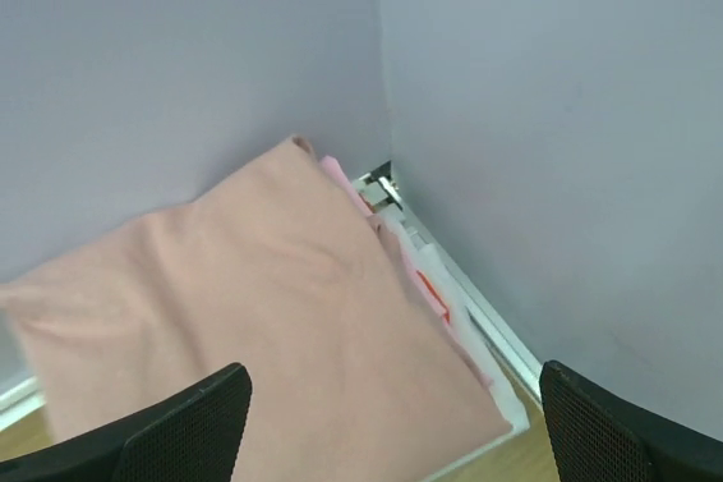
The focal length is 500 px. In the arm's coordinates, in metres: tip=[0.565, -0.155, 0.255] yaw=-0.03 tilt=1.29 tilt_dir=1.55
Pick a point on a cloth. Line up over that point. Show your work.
Cloth: pixel (265, 274)
Spot straight below the gripper: (408, 452)
Error right in the picture ≈ -0.097 m
Error up in the picture ≈ 0.116 m
Picture right, in the arm's axes = (cos(yaw), sin(yaw)) = (cos(-0.03), sin(-0.03)) = (1.000, -0.030)
Picture up, in the arm's axes = (-sin(yaw), cos(yaw)) = (0.030, 1.000)
Move = error right × picture right + error up × picture up = -0.097 × (1.000, -0.030) + 0.116 × (0.030, 1.000) = (-0.094, 0.119) m
Target = tip + move = (0.565, -0.155) + (-0.094, 0.119) = (0.471, -0.036) m
Distance to move = √((-0.094)² + 0.119²) = 0.152 m
Lined up already (within 0.02 m)? 0.152 ≥ 0.02, so no
